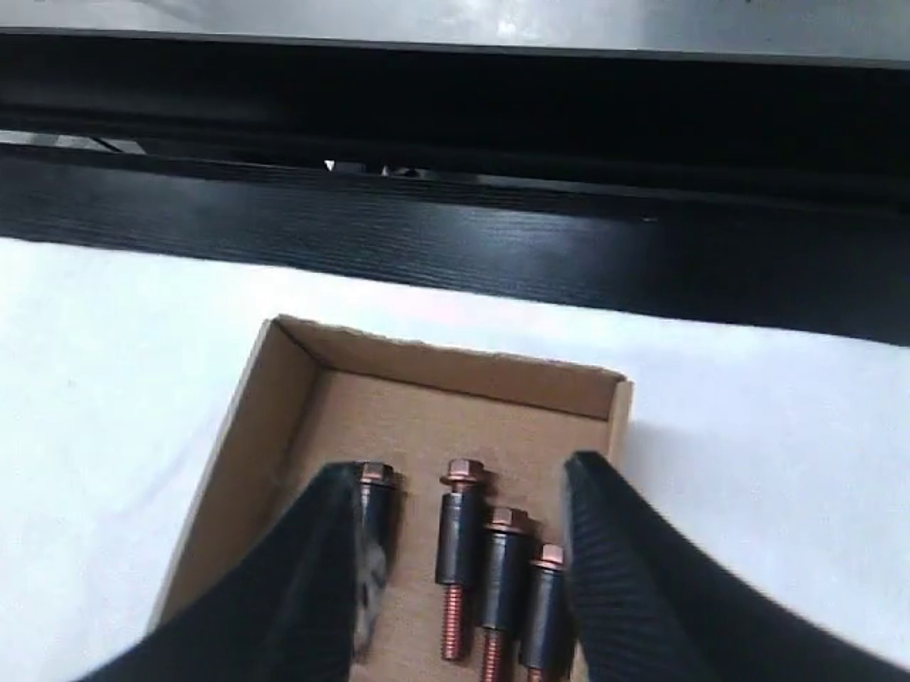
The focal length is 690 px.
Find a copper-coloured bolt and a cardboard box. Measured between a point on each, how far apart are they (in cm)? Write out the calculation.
Copper-coloured bolt: at (462, 510), depth ~ 27.0 cm
Cardboard box: at (327, 394), depth ~ 30.7 cm
Difference across the image ~ 7.2 cm
Depth difference = 30.7 - 27.0 = 3.7 cm
Straight-line distance = sqrt(difference across the image**2 + depth difference**2) = sqrt(7.2**2 + 3.7**2) = 8.1 cm
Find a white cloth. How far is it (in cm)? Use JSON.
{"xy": [769, 436], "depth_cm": 27.7}
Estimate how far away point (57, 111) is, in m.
0.397
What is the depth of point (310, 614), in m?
0.086
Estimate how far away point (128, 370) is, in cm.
32.8
